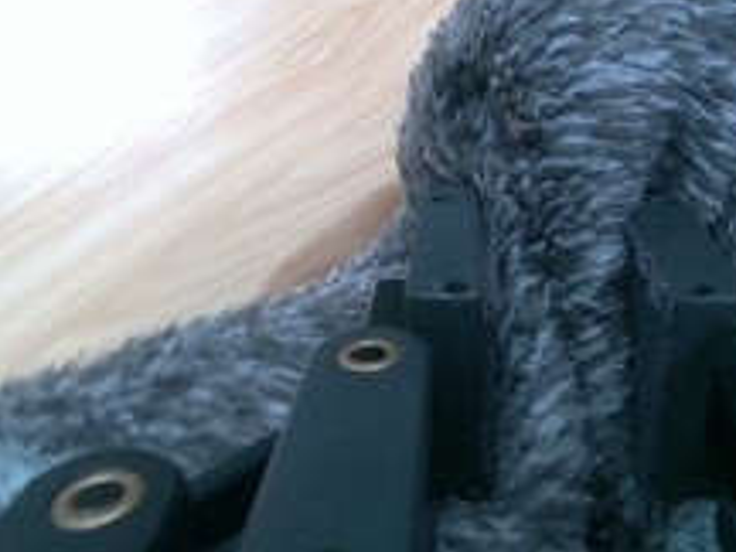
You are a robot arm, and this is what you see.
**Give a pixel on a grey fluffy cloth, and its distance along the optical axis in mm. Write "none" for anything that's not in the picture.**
<632, 155>, 95 millimetres

